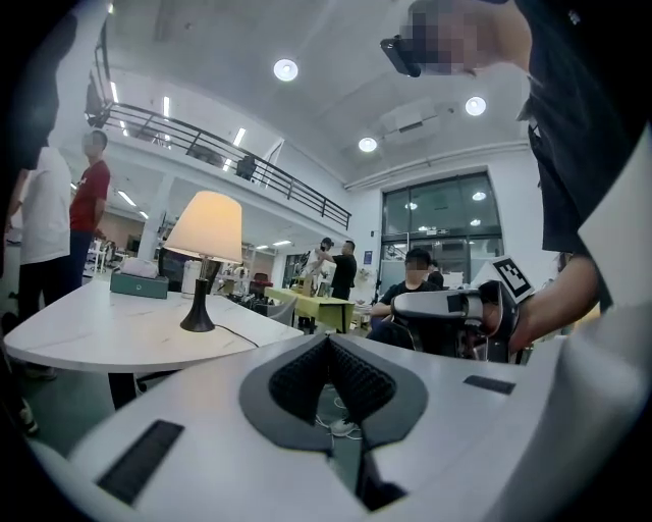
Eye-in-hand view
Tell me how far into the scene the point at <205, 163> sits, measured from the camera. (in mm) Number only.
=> 2260
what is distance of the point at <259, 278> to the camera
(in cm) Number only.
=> 337
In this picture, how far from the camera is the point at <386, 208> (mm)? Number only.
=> 5090
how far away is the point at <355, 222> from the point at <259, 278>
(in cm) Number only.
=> 381
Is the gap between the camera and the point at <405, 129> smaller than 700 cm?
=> yes
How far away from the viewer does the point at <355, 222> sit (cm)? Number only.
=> 550
